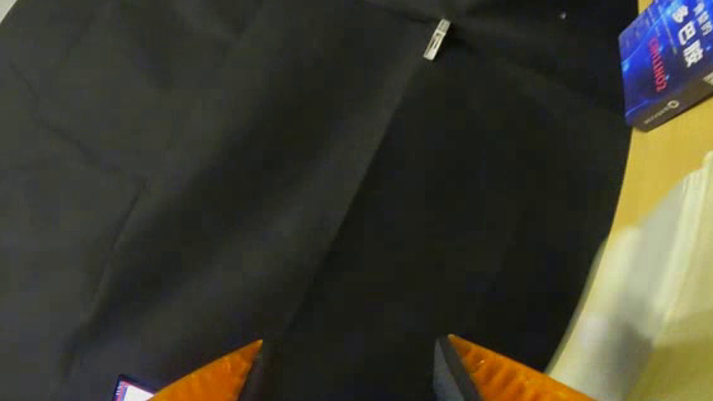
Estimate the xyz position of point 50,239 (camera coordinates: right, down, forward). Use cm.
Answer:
(-65.1, 10.6, 71.1)

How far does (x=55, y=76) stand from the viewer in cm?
75.7

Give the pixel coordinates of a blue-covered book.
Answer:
[698,26]

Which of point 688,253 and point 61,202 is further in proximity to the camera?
point 61,202

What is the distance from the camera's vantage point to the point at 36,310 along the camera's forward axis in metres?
0.684

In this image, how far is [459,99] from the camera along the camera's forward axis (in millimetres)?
815

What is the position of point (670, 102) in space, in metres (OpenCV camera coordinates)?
(0.353, -0.120, 0.358)

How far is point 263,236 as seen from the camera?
2.483 ft

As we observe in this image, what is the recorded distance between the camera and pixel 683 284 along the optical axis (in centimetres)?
16.3

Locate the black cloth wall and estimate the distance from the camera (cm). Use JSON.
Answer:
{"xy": [192, 147], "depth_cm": 76.3}

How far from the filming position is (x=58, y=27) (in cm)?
77.2

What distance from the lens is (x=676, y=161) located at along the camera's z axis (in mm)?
373

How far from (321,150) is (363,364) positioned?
48.1cm

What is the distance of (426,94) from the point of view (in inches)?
32.08

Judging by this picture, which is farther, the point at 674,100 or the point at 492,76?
the point at 492,76

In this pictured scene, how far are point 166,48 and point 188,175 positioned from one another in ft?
1.136

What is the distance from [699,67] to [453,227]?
1.818ft

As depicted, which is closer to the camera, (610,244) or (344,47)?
(610,244)

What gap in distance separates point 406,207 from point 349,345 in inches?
12.63
